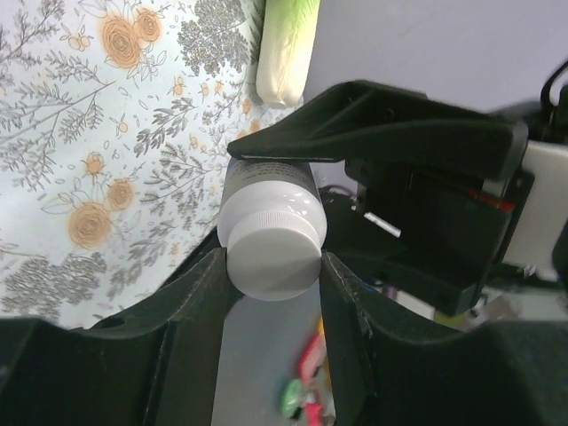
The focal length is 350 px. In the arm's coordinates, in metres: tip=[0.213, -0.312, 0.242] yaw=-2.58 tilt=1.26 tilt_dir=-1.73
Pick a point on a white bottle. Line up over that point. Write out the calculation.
White bottle: at (272, 224)
Spot straight below the gripper: (273, 258)
Offset right in the image ≈ -0.015 m
Offset up in the image ≈ 0.016 m
Image right, in the arm's axes = (cos(yaw), sin(yaw)) = (cos(-2.58), sin(-2.58)) = (-0.846, -0.533)
Image up, in the arm's axes = (-sin(yaw), cos(yaw)) = (0.533, -0.846)
Move = offset right × image right + offset up × image up = -0.015 × (-0.846, -0.533) + 0.016 × (0.533, -0.846) = (0.021, -0.006) m
New position = tip + move = (0.213, -0.312) + (0.021, -0.006) = (0.234, -0.318) m
Distance to move = √(0.021² + (-0.006)²) = 0.022 m
Lined up before the move (within 0.02 m)? 0.022 ≥ 0.02, so no
